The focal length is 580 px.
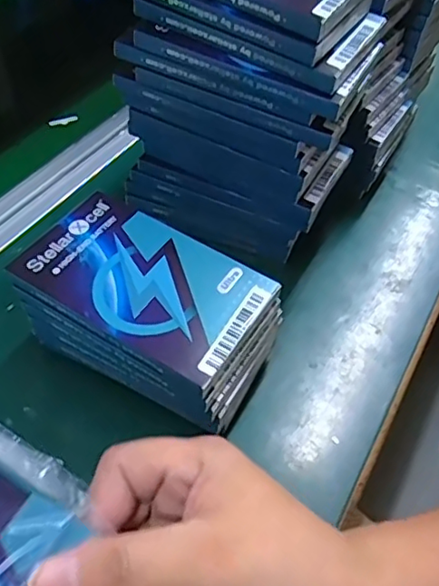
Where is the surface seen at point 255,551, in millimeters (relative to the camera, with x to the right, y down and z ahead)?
(13, 93, 218)

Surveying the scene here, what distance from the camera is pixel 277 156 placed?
36.0 centimetres

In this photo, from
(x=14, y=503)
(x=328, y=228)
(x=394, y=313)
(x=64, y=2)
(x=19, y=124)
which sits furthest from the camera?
(x=19, y=124)

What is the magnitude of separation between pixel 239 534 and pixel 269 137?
0.746 ft

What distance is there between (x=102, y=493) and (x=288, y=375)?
17.4cm

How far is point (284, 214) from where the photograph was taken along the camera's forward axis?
1.295 ft

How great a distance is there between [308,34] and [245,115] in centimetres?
6.8

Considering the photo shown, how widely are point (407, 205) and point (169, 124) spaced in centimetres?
23.4

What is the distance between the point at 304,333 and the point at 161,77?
0.19 m

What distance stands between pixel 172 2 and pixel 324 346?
237 millimetres

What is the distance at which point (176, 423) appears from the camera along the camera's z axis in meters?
0.35

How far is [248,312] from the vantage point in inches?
12.46

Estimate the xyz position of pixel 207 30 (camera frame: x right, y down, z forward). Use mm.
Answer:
(-7, -151, 327)

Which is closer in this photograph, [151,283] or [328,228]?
[151,283]

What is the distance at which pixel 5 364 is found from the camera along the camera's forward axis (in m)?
0.38

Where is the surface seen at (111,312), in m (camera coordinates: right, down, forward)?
(-0.057, 0.010, 0.313)

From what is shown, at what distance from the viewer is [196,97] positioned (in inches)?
14.08

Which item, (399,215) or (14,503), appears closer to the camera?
(14,503)

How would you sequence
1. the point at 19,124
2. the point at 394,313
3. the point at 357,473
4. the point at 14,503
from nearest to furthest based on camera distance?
the point at 14,503
the point at 357,473
the point at 394,313
the point at 19,124

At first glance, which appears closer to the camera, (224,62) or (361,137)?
(224,62)

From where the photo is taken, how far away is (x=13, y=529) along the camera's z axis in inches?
8.27

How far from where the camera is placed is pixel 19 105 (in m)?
0.86

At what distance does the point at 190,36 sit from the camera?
0.34m
